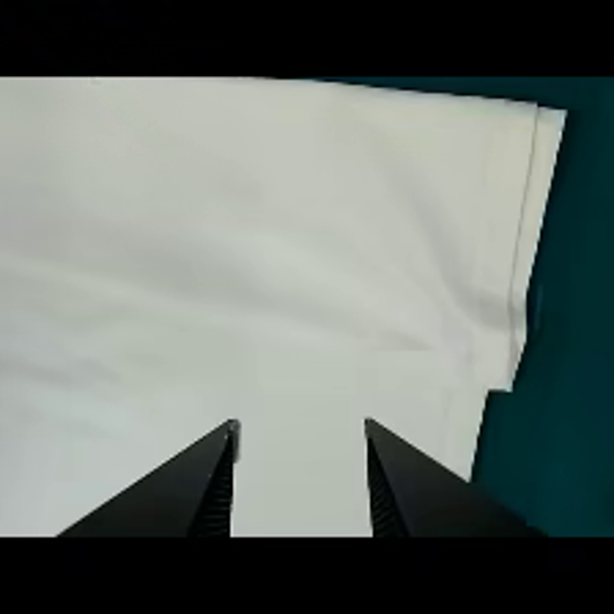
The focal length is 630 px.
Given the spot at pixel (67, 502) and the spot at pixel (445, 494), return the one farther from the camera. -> the spot at pixel (67, 502)
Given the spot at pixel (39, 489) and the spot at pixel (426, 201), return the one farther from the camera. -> the spot at pixel (39, 489)
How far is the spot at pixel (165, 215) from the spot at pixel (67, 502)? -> 194 millimetres
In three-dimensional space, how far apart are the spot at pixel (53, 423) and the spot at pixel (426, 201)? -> 254 millimetres
